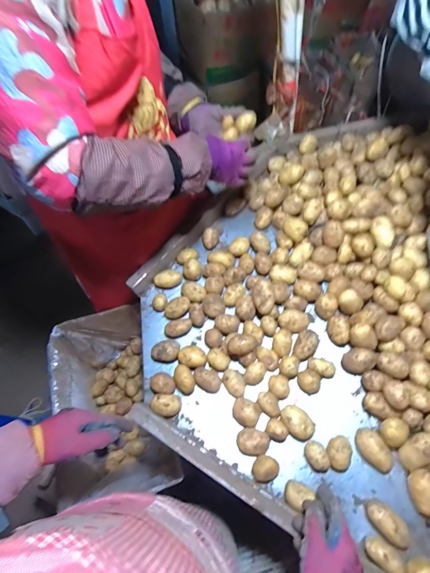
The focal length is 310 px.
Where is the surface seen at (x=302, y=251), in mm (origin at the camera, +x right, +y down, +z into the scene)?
(196, -79, 685)

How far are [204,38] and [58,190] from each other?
106.2cm

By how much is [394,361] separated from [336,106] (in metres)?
1.267

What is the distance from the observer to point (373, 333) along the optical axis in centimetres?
57.3

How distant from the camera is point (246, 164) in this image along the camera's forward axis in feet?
2.066

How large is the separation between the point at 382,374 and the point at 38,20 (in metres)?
0.718

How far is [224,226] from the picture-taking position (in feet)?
2.544

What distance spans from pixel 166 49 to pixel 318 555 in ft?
5.239

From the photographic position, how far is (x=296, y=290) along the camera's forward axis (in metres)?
0.646

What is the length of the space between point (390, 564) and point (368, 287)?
444 millimetres

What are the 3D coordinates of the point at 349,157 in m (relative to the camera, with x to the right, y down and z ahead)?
(0.360, -0.345, 0.819)

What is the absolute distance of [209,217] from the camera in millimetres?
761

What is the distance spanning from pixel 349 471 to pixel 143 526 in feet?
1.147

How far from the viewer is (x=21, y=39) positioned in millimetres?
335

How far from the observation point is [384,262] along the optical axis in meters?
0.625

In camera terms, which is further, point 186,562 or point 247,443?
point 247,443

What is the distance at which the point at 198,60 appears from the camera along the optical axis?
117.6cm

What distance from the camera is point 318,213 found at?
0.699m

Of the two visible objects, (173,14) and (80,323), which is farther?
(173,14)

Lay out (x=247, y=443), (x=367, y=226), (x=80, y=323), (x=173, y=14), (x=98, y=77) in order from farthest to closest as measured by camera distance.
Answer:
(x=173, y=14)
(x=80, y=323)
(x=367, y=226)
(x=247, y=443)
(x=98, y=77)

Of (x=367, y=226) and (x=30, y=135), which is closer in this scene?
(x=30, y=135)

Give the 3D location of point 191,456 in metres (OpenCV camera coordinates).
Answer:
(-0.040, 0.282, 0.507)

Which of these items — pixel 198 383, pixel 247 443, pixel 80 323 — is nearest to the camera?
pixel 247 443
